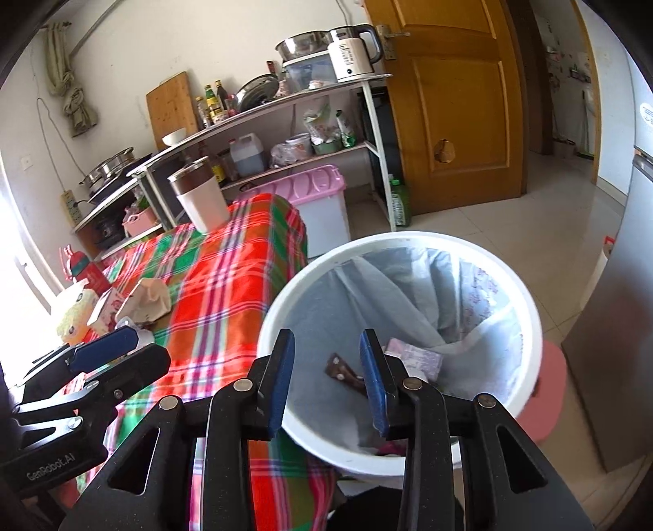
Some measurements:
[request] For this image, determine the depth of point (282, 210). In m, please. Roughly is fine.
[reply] about 0.52 m
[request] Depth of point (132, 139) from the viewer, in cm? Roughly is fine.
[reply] about 105 cm
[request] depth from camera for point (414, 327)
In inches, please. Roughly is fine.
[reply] about 12 in
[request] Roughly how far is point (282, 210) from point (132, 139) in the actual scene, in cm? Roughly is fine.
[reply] about 143 cm
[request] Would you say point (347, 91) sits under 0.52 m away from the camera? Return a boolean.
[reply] false
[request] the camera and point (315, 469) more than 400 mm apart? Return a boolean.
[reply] false
